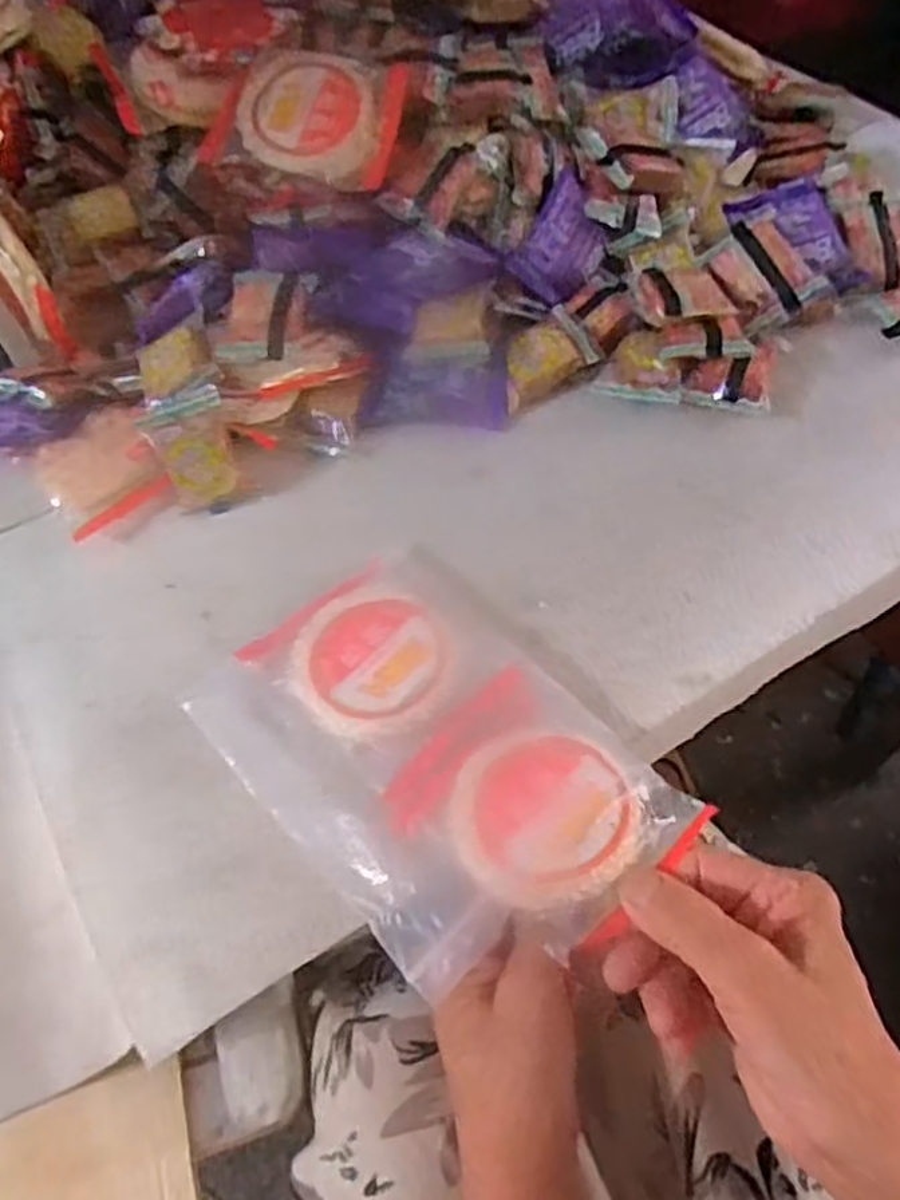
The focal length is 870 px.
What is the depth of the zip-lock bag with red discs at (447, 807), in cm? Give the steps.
Edge pixels: (296, 612), (595, 935)
Actual span: about 19.4 cm
Span in the image = sqrt((595 - 296)^2 + (935 - 612)^2) = 440 px
Depth = focal length * actual span / span in the image = 870 * 19.4 / 440 = 38.4 cm
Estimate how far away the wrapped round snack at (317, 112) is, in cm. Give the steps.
Edge pixels: (226, 98), (398, 135)
Actual span: about 10.4 cm
Span in the image = sqrt((398 - 226)^2 + (135 - 98)^2) = 176 px
Depth = focal length * actual span / span in the image = 870 * 10.4 / 176 = 51.4 cm
